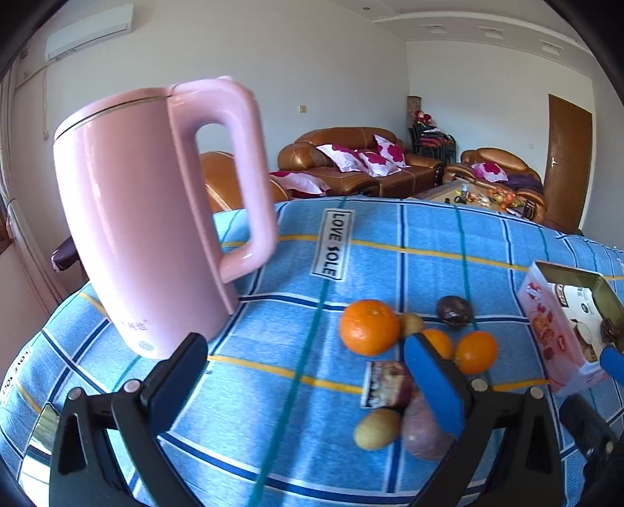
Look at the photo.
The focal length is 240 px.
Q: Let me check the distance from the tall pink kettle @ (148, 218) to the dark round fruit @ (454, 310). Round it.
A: Roughly 25 centimetres in a straight line.
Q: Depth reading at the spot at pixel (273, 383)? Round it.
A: Maybe 15 centimetres.
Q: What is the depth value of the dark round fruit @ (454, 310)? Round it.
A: I'd say 18 centimetres.
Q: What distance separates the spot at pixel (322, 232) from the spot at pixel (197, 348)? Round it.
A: Somewhere around 20 centimetres.
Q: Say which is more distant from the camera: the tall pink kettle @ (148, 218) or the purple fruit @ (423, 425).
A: I'd go with the tall pink kettle.
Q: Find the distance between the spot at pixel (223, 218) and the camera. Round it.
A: I'd estimate 34 centimetres.
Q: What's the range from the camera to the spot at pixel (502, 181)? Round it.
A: Its depth is about 217 centimetres.
